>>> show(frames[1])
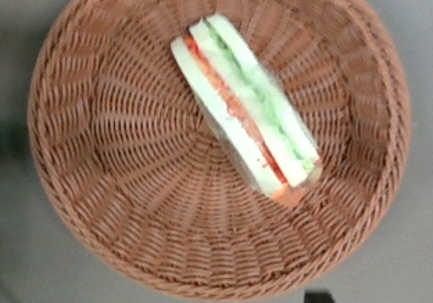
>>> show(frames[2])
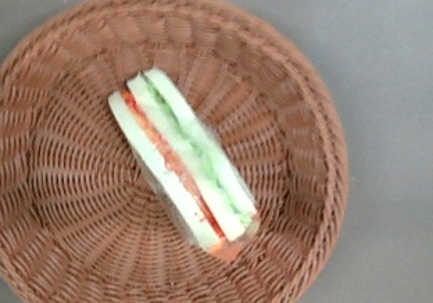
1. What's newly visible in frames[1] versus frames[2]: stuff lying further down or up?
down
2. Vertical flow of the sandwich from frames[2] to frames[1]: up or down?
up
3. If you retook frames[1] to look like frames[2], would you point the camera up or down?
up
